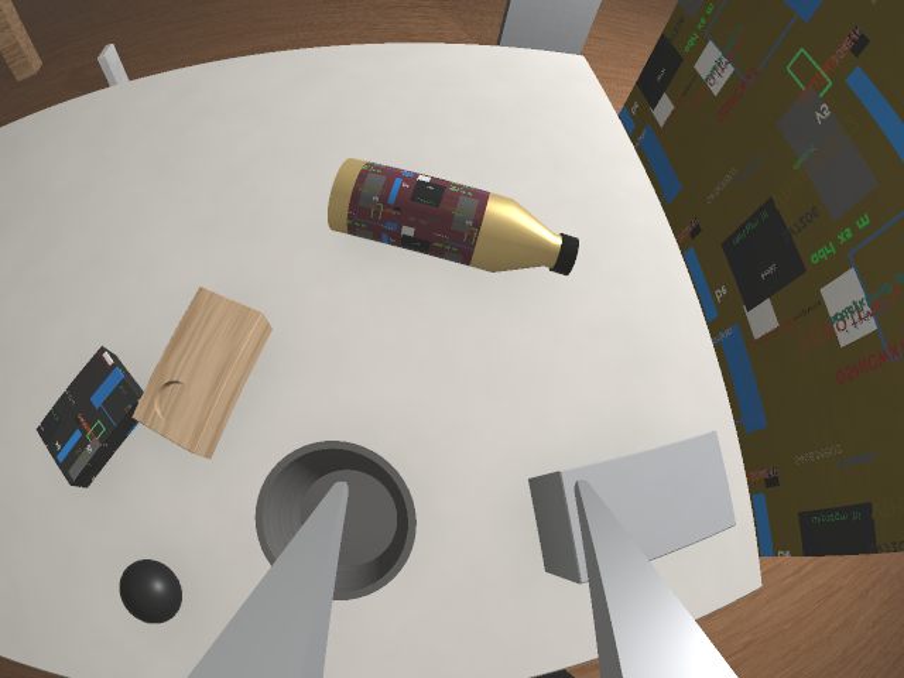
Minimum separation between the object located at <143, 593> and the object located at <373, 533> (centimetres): 8.6 centimeters
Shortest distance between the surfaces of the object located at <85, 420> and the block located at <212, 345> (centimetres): 0.5 centimeters
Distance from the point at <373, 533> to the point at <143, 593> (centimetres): 15.2 centimeters
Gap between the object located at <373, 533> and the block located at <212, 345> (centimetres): 6.5 centimeters
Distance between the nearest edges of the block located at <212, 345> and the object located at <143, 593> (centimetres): 7.7 centimeters
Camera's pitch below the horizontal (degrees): 67 degrees
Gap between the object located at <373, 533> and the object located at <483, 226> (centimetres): 15.0 centimeters
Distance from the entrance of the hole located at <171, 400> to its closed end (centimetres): 0.6 centimeters
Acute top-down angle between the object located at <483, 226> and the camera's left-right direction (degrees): 14 degrees
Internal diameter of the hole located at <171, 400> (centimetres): 2.7 centimeters
